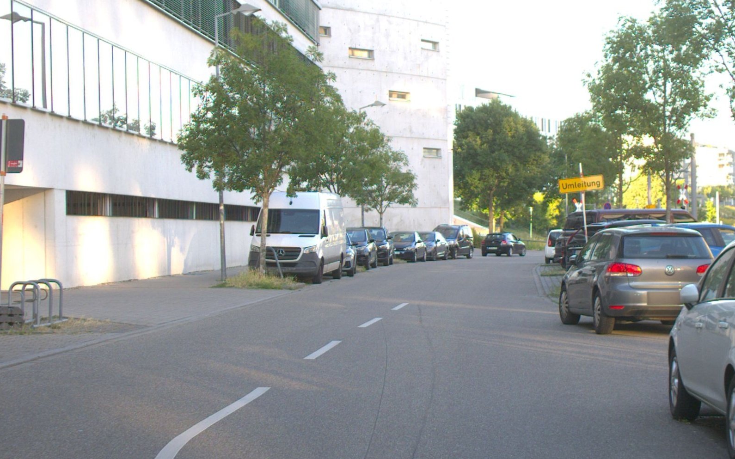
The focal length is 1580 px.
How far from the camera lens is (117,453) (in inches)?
424

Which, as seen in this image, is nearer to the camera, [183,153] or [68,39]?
[68,39]

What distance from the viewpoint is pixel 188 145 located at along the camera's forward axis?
48.9m

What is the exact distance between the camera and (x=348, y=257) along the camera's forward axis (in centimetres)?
4590

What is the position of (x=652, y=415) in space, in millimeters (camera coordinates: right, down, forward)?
(2348, 1522, 13079)

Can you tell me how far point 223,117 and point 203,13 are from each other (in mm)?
11018

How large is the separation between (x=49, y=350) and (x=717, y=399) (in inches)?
421

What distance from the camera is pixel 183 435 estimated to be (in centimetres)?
1162

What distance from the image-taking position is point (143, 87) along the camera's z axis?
4274 cm

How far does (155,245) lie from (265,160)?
6715 millimetres

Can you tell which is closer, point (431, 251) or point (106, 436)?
point (106, 436)

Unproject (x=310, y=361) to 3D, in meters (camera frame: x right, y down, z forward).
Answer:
(-0.65, 1.50, 18.12)

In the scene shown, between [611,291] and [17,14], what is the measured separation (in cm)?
1580

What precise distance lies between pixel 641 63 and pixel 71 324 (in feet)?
60.2

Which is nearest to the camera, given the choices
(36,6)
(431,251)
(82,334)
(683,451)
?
(683,451)

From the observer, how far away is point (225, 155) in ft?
131

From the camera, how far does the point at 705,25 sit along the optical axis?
26.2 m

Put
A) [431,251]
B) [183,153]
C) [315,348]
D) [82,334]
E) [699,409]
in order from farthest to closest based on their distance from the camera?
[431,251], [183,153], [82,334], [315,348], [699,409]

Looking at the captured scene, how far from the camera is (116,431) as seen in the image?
1187 centimetres

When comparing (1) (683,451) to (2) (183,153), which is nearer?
(1) (683,451)

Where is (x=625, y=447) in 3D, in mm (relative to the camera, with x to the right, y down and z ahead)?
(1812, 1517, 11144)

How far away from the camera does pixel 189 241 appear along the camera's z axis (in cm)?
4872

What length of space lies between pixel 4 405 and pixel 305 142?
84.2 ft
